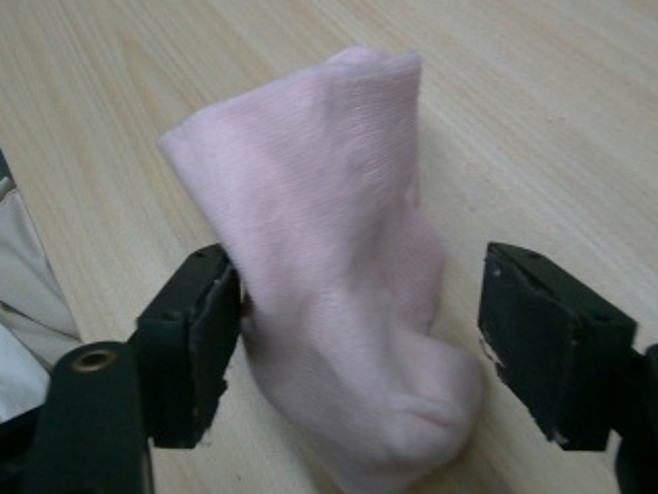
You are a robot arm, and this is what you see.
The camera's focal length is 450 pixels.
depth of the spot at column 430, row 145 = 15 cm
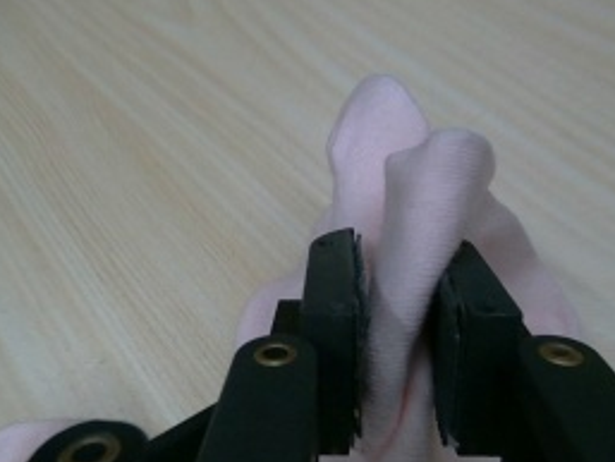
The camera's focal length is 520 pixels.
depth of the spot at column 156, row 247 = 18 cm
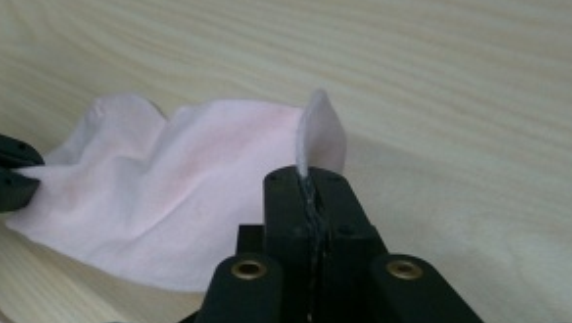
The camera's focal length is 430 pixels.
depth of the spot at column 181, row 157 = 18 cm
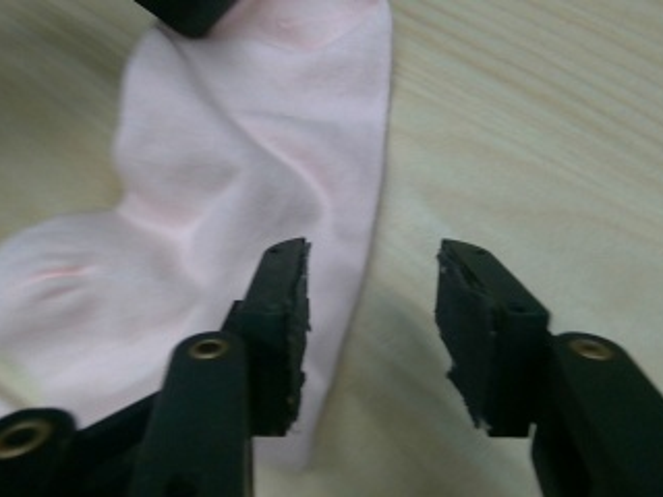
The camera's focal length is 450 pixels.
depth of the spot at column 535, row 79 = 15 cm
